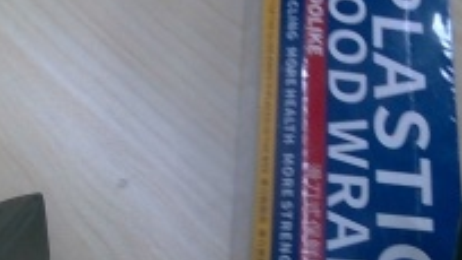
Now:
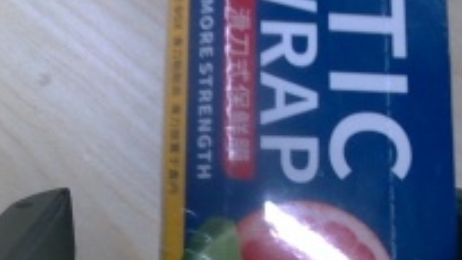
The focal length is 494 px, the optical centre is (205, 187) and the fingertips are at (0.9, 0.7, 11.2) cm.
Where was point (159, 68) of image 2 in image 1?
[220, 182]
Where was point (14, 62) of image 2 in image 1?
[98, 167]
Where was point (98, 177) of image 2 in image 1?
out of view
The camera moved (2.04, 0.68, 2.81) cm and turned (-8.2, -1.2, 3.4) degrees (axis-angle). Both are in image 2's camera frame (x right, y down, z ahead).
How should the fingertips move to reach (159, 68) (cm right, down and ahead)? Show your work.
In image 1: (220, 182)
Lens distortion: small
With the camera's turn undone = (220, 182) rotated by (8.2, 1.2, -3.4) degrees = (228, 109)
Parallax in x = 228 - 159 = 69 px
Pixels from centre = 228 - 205 = 23 px
Depth = (focal length * move right - pixels from centre * move ahead) / parallax = (494 * 2.04 - 23 * 2.81) / 69 = (1007.76 - 64.63) / 69 = 943.13 / 69 = 13.7 cm
Right of the camera = (x - centre x) * depth / focal length = (159 - 205) * 13.7 / 494 = -1.3 cm
Down from the camera = (y - centre y) * depth / focal length = (68 - 187) * 13.7 / 494 = -3.3 cm
Offset = (right, down, depth) - fingertips = (-1.3, -3.3, 13.7) - (0.9, 0.7, 11.2) = (-2.2, -4.0, 2.5) cm
Would closing now pinch that exact spot? no
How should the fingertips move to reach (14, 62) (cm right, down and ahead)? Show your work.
In image 1: (98, 167)
Lens distortion: small
With the camera's turn undone = (98, 167) rotated by (8.2, 1.2, -3.4) degrees = (104, 102)
Parallax in x = 104 - 14 = 90 px
Pixels from centre = 104 - 205 = -101 px
Depth = (focal length * move right - pixels from centre * move ahead) / parallax = (494 * 2.04 - (-101) * 2.81) / 90 = (1007.76 - (-283.81)) / 90 = 1291.57 / 90 = 14.4 cm
Right of the camera = (x - centre x) * depth / focal length = (14 - 205) * 14.4 / 494 = -5.6 cm
Down from the camera = (y - centre y) * depth / focal length = (62 - 187) * 14.4 / 494 = -3.6 cm
Offset = (right, down, depth) - fingertips = (-5.6, -3.6, 14.4) - (0.9, 0.7, 11.2) = (-6.5, -4.3, 3.2) cm
Would closing now pinch that exact spot? no
